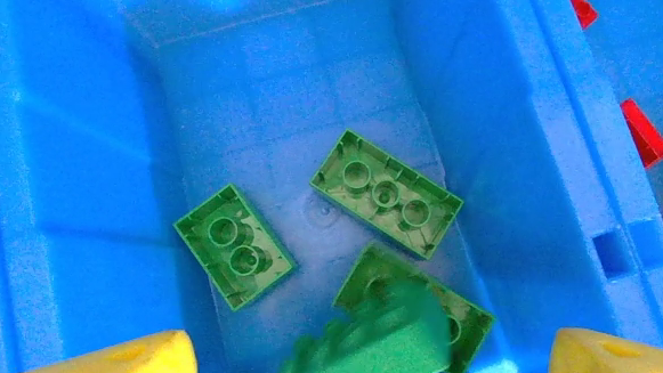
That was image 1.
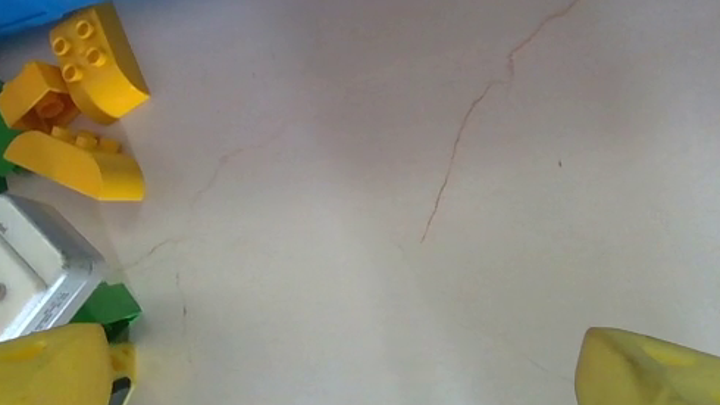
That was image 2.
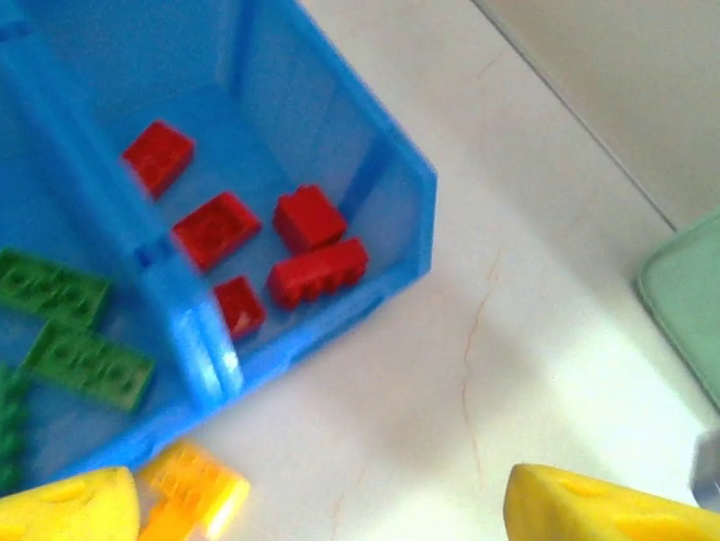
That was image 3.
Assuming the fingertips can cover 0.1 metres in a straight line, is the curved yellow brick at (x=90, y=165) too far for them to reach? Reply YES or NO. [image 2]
YES.

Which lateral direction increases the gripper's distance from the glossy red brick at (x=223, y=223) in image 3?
right

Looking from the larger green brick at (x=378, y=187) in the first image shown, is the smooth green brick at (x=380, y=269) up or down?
down

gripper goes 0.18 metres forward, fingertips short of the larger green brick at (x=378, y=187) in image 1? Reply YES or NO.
NO.

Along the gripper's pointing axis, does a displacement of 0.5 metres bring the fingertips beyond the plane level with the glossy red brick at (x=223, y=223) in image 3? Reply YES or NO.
YES.

